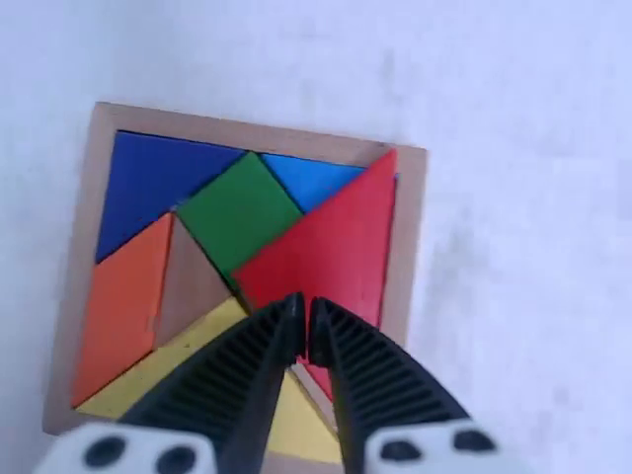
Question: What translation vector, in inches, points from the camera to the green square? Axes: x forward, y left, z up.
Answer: 6.0, 1.2, 0.4

